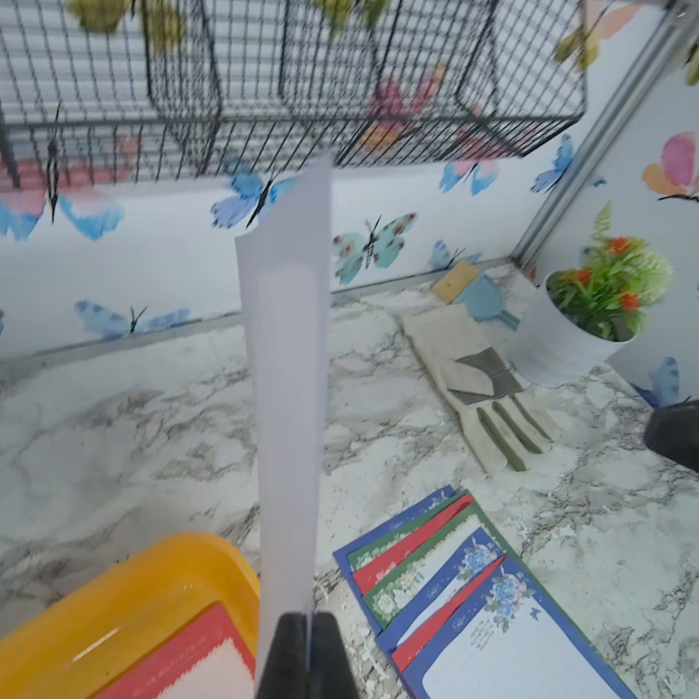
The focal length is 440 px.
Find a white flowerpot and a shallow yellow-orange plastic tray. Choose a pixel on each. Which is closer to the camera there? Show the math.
White flowerpot: pixel (554, 352), depth ≈ 58.6 cm
Shallow yellow-orange plastic tray: pixel (30, 679), depth ≈ 32.6 cm
Comparison: 32.6 < 58.6
Answer: shallow yellow-orange plastic tray
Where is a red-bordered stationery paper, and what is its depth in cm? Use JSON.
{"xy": [372, 574], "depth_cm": 43.5}
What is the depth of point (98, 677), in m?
0.340
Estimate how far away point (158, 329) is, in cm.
55.9
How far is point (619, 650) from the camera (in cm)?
44.6
